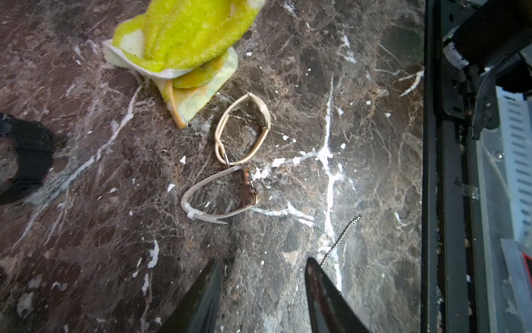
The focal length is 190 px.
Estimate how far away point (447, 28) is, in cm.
25.9
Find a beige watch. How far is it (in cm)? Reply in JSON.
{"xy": [265, 115], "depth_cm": 18.2}
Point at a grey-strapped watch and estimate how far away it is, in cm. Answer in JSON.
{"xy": [249, 184], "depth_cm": 18.9}
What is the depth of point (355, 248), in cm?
18.1
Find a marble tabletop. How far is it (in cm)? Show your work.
Position in the image: (359, 144)
Edges: (54, 166), (421, 166)
Span in pixels = 421 - 54 = 367 px
Real span ≈ 38.8 cm
Distance from the camera = focal length * real span / span in pixels = 190 * 38.8 / 367 = 20.1 cm
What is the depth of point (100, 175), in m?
0.185
